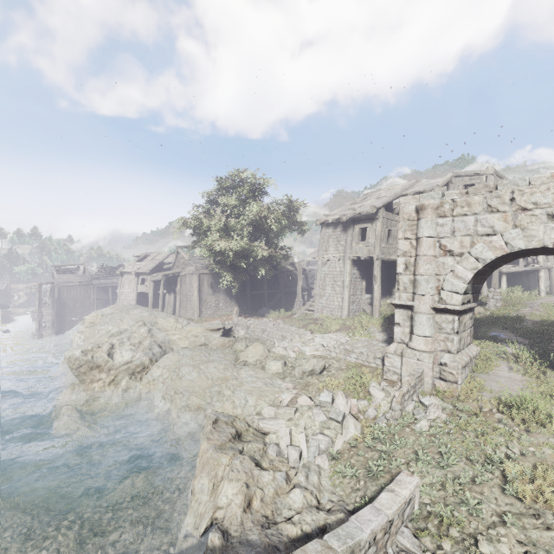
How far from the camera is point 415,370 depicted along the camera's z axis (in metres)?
8.80

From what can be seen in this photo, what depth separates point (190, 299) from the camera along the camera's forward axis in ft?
100

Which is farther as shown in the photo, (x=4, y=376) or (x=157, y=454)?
(x=4, y=376)

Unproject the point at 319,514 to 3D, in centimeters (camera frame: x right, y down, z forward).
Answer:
(84, 466, 543)

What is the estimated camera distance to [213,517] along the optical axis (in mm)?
5488

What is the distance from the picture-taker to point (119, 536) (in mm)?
6328

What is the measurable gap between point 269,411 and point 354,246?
535 inches

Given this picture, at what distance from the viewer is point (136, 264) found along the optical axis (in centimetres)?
4131

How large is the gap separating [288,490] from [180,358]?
9.24 meters

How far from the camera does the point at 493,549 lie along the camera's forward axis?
4602 millimetres

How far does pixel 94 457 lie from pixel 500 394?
1359cm

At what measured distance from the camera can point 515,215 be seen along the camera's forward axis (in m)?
7.77

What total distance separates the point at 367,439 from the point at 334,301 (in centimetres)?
1350

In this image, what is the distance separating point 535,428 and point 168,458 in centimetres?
1147

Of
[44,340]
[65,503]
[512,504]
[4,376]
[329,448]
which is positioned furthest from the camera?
[44,340]

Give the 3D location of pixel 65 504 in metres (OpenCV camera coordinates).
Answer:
(-6.07, 6.51, 7.94)

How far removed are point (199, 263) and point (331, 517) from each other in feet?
92.6

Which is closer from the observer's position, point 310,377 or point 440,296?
point 440,296

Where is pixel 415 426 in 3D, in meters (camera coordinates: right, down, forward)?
(3.61, 3.91, 7.25)

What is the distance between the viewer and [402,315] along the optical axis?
9891 mm

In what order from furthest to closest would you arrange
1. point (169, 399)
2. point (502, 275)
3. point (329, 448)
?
1. point (502, 275)
2. point (169, 399)
3. point (329, 448)

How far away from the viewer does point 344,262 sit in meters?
19.9

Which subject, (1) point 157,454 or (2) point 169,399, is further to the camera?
(2) point 169,399
